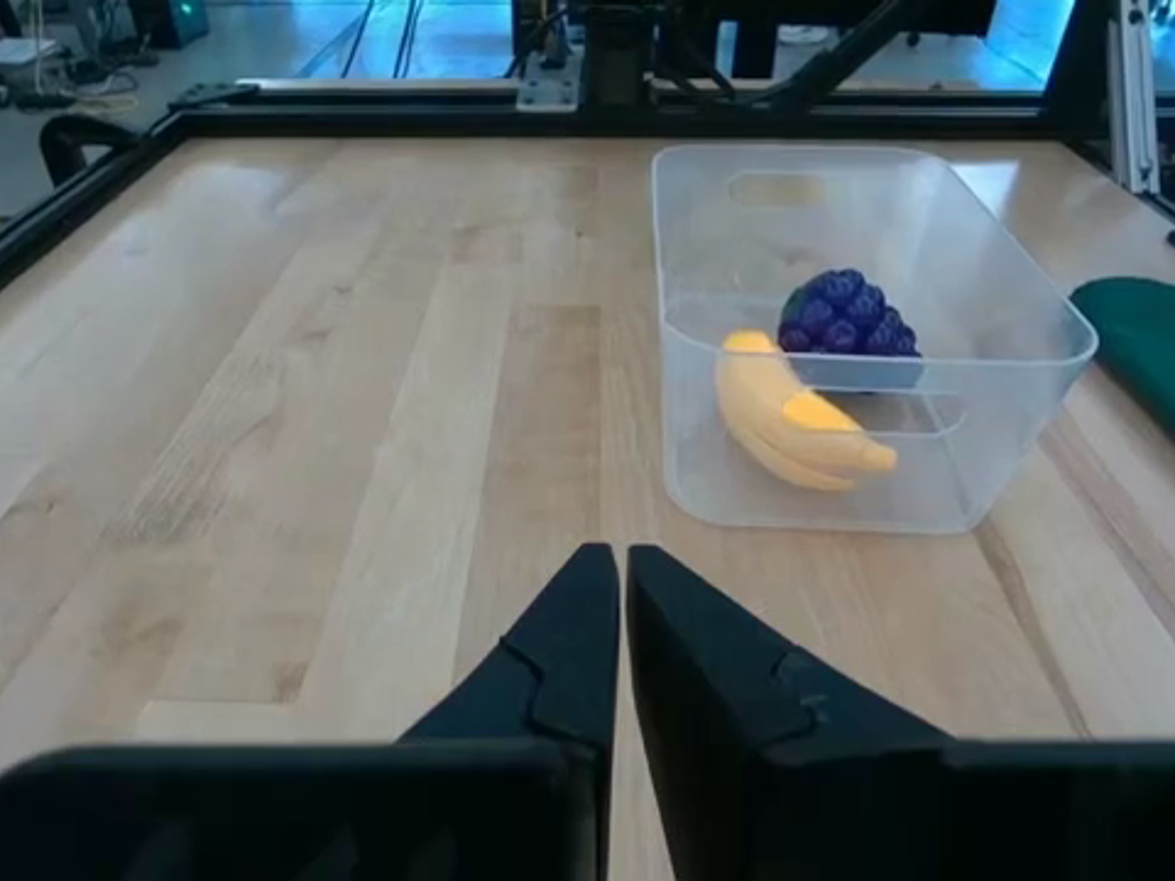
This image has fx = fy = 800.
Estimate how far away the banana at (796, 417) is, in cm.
27.3
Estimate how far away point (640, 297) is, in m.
0.436
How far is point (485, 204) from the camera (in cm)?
54.0
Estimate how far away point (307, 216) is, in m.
0.529
